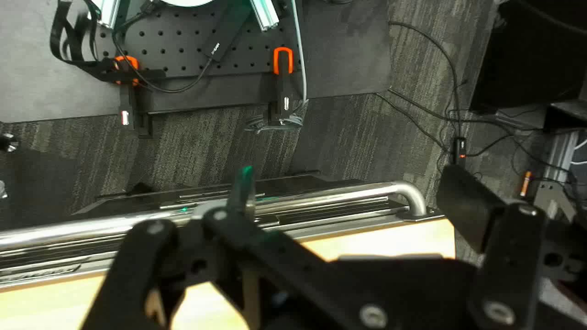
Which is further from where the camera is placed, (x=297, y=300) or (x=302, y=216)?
(x=302, y=216)

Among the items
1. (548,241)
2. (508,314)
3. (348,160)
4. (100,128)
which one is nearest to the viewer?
(508,314)

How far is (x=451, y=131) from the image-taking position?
160.8cm

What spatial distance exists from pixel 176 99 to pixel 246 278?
1.573ft

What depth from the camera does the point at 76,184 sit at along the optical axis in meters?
1.244

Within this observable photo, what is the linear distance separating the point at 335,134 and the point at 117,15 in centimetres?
109.1

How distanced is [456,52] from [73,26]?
1642 mm

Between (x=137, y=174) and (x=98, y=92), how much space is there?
866 millimetres

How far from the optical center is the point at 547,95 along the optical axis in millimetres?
1330

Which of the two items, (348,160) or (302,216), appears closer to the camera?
(302,216)

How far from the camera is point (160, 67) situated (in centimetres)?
50.2

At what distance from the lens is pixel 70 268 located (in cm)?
42.2

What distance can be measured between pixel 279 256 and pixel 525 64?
69.05 inches

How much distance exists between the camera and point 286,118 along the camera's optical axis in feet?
1.900

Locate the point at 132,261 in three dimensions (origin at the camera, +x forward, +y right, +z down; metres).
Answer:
(0.090, -0.043, 0.025)

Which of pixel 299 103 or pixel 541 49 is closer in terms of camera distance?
pixel 299 103

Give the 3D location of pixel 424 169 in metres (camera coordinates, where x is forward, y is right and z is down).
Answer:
(1.595, 0.617, 0.015)

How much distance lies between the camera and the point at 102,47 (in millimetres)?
475

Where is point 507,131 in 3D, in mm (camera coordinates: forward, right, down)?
(1728, 1096, -180)

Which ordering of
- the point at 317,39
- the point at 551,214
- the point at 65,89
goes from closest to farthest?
the point at 65,89 → the point at 317,39 → the point at 551,214

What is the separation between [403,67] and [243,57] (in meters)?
1.239

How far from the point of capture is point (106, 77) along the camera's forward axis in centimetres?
45.2

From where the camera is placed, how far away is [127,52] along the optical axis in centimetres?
48.7
